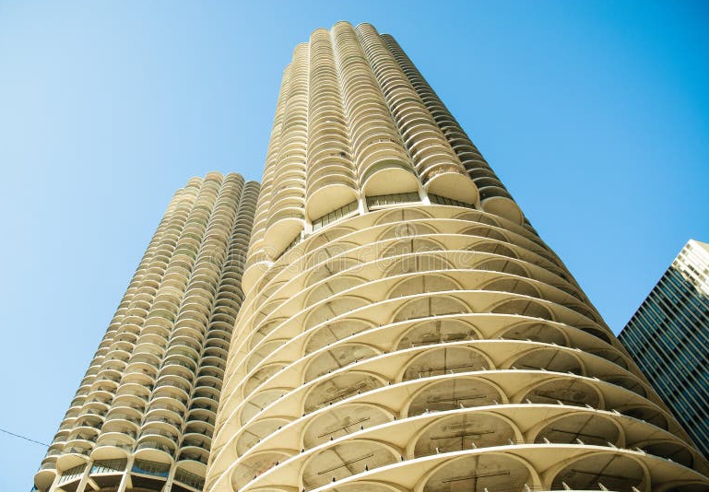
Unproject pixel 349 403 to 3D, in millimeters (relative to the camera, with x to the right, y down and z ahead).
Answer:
(-206, 7050, 23859)

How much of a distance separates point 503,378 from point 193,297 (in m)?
55.9

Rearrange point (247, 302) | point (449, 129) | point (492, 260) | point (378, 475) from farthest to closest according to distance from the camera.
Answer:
point (449, 129) → point (247, 302) → point (492, 260) → point (378, 475)

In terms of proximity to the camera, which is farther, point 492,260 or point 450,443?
point 492,260

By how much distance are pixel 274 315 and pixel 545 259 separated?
61.7 feet

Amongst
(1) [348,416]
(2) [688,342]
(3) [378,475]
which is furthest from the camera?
(2) [688,342]

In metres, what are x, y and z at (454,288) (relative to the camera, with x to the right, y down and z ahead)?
(5.79, 2.49, 31.02)

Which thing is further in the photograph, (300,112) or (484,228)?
(300,112)

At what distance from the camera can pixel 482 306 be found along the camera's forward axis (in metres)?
29.1

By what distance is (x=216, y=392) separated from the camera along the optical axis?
202ft

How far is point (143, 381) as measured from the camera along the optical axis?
60670 mm

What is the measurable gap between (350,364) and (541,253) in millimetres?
18895

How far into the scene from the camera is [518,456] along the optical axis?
1980 cm

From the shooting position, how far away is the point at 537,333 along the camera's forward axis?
1103 inches

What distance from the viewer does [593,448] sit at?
19.6 meters

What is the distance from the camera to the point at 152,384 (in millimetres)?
61056

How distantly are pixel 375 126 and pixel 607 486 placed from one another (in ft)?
113

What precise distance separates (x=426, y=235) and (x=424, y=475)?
16.8 meters

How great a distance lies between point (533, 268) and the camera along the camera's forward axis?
33.3 metres

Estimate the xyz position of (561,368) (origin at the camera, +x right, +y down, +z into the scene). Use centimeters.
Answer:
(1028, 605, 2648)

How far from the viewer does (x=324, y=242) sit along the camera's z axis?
124ft

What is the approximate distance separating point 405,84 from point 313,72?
1342 centimetres

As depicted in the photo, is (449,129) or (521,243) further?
(449,129)
